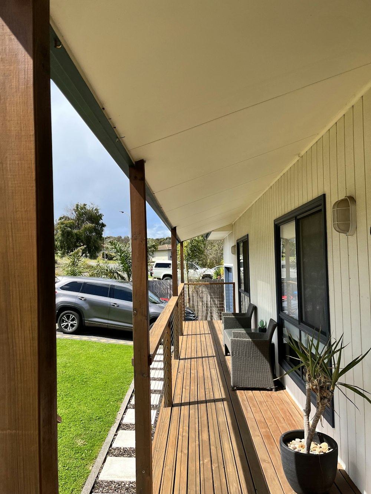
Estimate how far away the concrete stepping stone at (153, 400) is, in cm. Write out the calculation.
Edge pixels: (131, 398), (159, 399)
Real size ~ 36.9 cm
Apparent size = sqrt((159 - 131)**2 + (399 - 398)**2) = 28 px
Focal length ~ 310 px
Depth = focal length * real size / apparent size = 310 * 36.9 / 28 = 408.5 cm
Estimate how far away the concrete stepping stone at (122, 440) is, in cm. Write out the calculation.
Edge pixels: (112, 445), (135, 444)
Real size ~ 24.1 cm
Apparent size = sqrt((135 - 112)**2 + (445 - 444)**2) = 23 px
Depth = focal length * real size / apparent size = 310 * 24.1 / 23 = 324.8 cm
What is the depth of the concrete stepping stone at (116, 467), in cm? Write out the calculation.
Edge pixels: (99, 476), (135, 477)
Real size ~ 32.0 cm
Apparent size = sqrt((135 - 99)**2 + (477 - 476)**2) = 36 px
Depth = focal length * real size / apparent size = 310 * 32.0 / 36 = 275.6 cm
